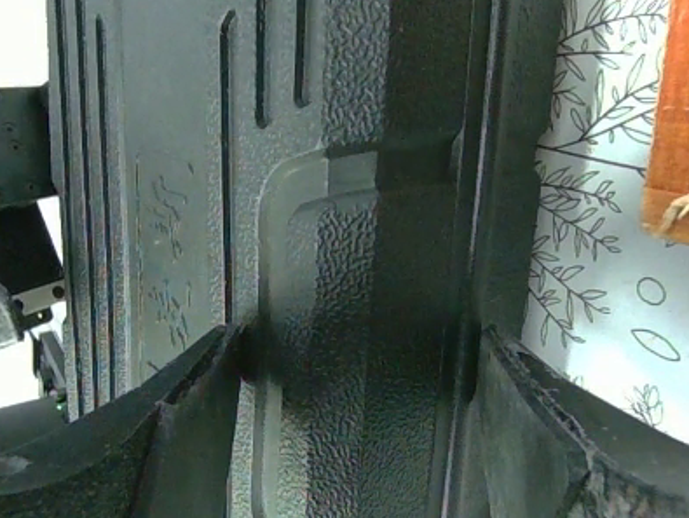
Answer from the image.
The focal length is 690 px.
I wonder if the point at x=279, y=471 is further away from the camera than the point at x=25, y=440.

No

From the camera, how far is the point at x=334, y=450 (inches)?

Approx. 5 inches

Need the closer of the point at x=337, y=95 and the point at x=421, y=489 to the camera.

The point at x=337, y=95

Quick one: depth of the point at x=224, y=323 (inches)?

Approx. 6 inches

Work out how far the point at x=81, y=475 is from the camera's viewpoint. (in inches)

Approx. 3 inches

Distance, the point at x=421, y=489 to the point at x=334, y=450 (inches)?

Approx. 1 inch

